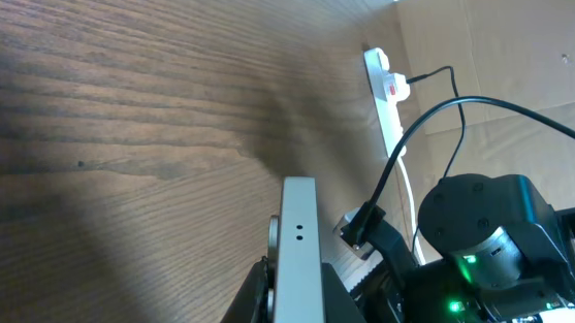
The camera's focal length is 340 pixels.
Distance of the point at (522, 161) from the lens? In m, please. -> Approx. 0.876 meters.
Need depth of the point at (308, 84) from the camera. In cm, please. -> Approx. 41.6 centimeters.
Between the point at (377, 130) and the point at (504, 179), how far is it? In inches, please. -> Approx. 16.9 inches.
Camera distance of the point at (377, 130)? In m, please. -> Approx. 0.612 meters.
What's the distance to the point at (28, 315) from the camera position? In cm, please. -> Approx. 15.0 centimeters.
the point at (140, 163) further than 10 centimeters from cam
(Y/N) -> Y.
